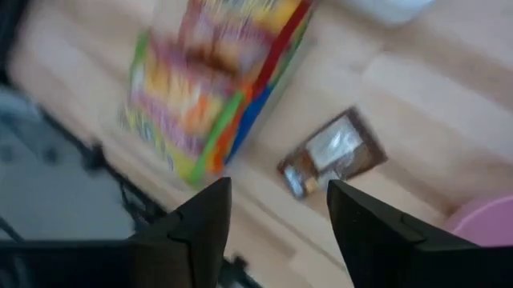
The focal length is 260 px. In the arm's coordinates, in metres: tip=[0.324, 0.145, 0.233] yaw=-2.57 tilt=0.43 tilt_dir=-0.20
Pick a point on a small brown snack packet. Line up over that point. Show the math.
Small brown snack packet: pixel (341, 151)
Spot straight below the gripper: (323, 148)
Gap right in the image ≈ 0.022 m
Gap up in the image ≈ -0.003 m
Image right, in the arm's axes = (cos(yaw), sin(yaw)) = (cos(-2.57), sin(-2.57)) = (-0.841, -0.541)
Image up, in the arm's axes = (-sin(yaw), cos(yaw)) = (0.541, -0.841)
Move = gap right · image right + gap up · image up = 0.022 · (-0.841, -0.541) + (-0.003) · (0.541, -0.841) = (-0.020, -0.009) m
Target = tip + move = (0.324, 0.145) + (-0.020, -0.009) = (0.304, 0.136) m
Length of the move = √((-0.020)² + (-0.009)²) = 0.022 m
Lined up to begin with (within 0.02 m)? 0.022 ≥ 0.02, so no
